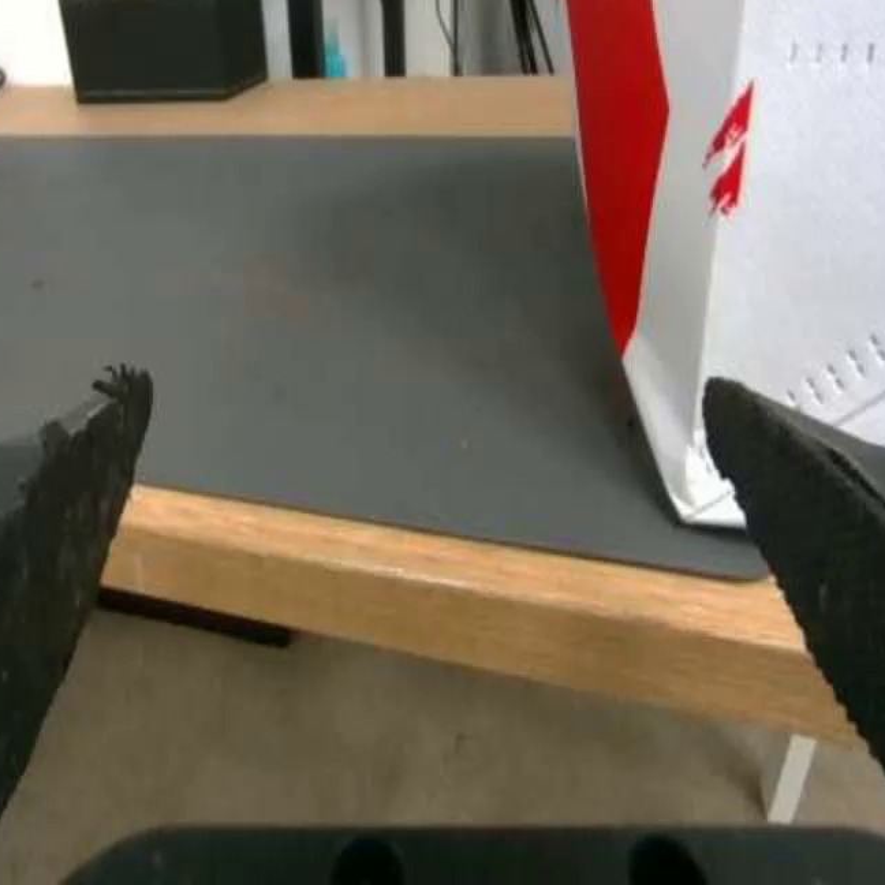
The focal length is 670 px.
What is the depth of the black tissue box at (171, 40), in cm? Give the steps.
Actual size: about 23.1 cm
Edge pixels: (68, 50), (264, 33)
Size in the image = sqrt((264 - 68)^2 + (50 - 33)^2) = 197 px
Depth = focal length * actual size / size in the image = 670 * 23.1 / 197 = 78.6 cm
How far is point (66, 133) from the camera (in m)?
0.703
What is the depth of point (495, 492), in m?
0.233
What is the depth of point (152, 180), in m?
0.530
